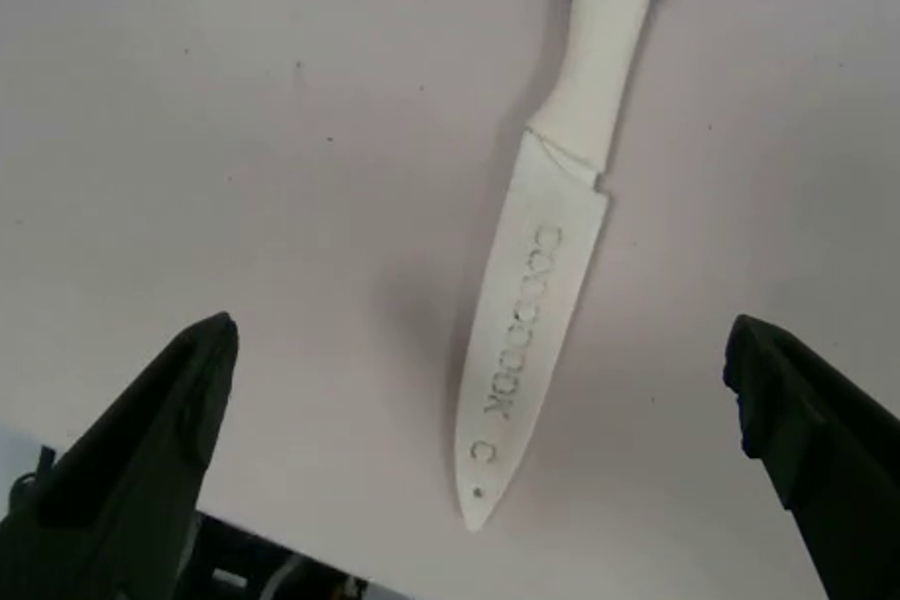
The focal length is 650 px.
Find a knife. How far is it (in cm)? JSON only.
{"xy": [555, 203], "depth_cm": 16.5}
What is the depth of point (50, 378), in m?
0.187
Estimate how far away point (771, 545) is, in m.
0.190
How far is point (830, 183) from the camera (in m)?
0.169
